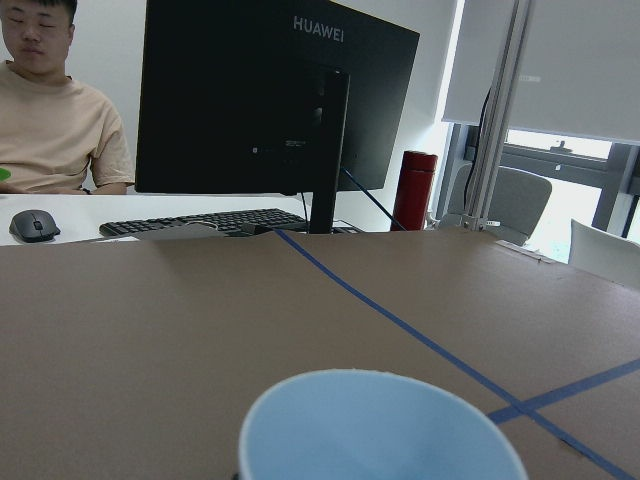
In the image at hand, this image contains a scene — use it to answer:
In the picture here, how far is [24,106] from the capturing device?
4.160 feet

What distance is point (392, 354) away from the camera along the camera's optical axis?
0.37 metres

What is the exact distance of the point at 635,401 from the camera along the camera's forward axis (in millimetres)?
346

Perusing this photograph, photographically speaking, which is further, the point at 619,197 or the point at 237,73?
the point at 619,197

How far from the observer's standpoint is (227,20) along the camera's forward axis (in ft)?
2.07

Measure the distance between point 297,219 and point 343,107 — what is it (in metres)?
0.42

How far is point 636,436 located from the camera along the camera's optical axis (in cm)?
30.4

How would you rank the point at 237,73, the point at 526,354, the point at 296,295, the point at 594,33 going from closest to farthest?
the point at 526,354
the point at 296,295
the point at 237,73
the point at 594,33

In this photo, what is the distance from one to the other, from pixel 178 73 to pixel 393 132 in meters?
0.47

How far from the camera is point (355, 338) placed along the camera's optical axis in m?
0.39

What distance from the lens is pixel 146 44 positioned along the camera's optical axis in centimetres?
58.6

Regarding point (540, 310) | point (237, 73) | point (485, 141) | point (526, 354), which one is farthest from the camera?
point (485, 141)

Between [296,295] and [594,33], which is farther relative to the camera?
[594,33]

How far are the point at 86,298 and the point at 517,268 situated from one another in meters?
0.54

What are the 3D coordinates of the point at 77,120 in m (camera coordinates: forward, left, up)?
(1.340, 0.706, 0.343)

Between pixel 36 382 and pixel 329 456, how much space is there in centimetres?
19.5

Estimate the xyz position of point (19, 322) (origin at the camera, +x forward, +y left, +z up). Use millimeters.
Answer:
(341, 223, -62)

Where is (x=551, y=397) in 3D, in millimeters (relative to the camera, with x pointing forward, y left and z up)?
(337, -169, -117)

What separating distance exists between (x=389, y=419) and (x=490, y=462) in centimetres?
4.3

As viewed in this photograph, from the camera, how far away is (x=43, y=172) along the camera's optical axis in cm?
126.4

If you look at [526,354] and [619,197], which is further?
[619,197]

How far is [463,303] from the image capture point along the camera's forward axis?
1.624 ft

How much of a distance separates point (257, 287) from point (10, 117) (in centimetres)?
116.5
